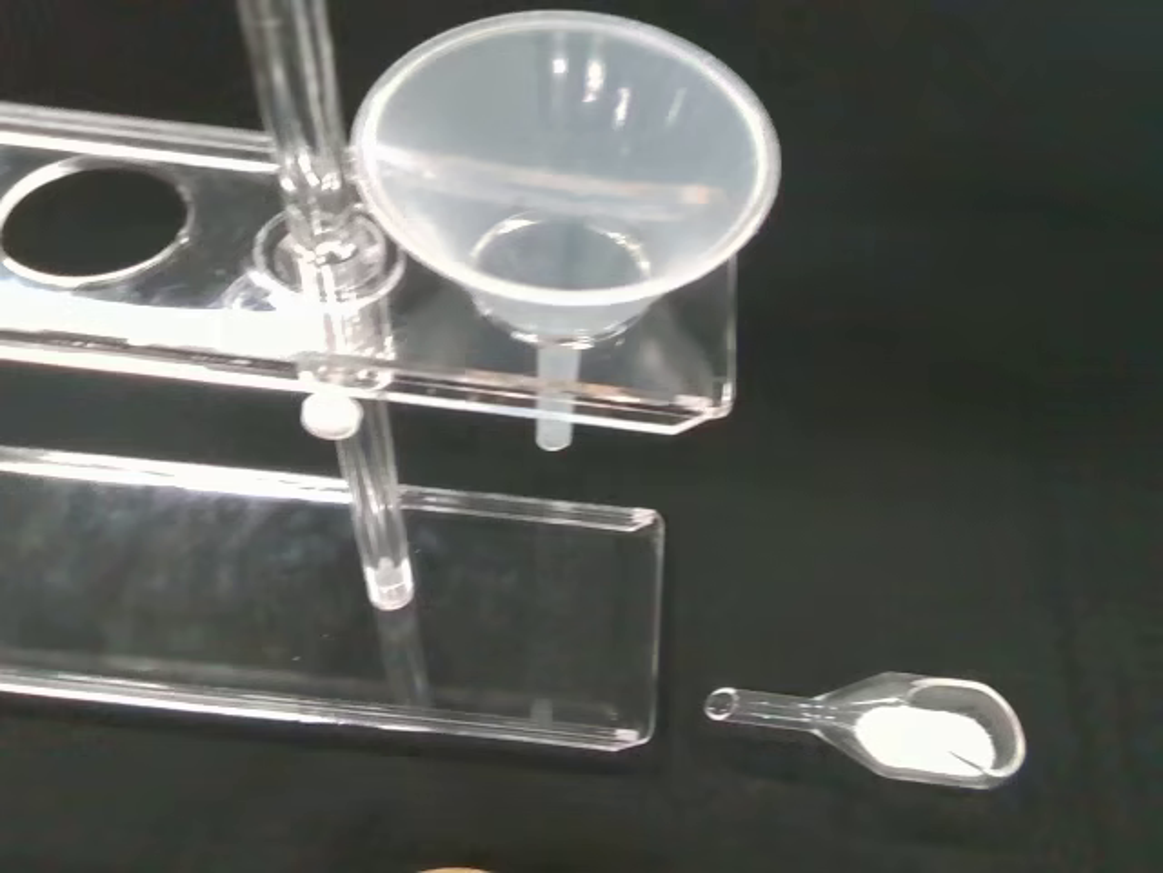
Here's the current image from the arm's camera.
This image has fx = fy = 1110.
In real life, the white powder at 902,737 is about 46 millimeters long.
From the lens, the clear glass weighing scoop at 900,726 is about 387 millimeters away.
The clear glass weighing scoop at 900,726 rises 22 millimeters from the table.
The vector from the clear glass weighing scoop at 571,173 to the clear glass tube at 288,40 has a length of 74 millimeters.
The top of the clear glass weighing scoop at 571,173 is 222 millimeters above the table.
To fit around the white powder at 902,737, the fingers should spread 20 millimeters.
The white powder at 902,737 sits 386 millimeters from the camera.
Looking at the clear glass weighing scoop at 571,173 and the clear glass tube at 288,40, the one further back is the clear glass weighing scoop.
